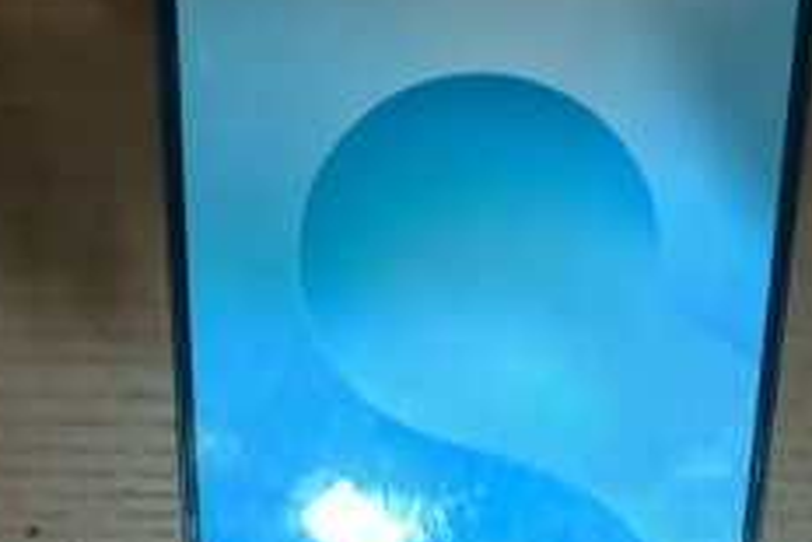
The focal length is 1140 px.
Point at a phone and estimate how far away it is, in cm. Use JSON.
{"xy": [488, 1], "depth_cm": 13.0}
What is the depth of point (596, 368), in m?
0.143
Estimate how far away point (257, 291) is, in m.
0.140
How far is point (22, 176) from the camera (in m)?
0.144
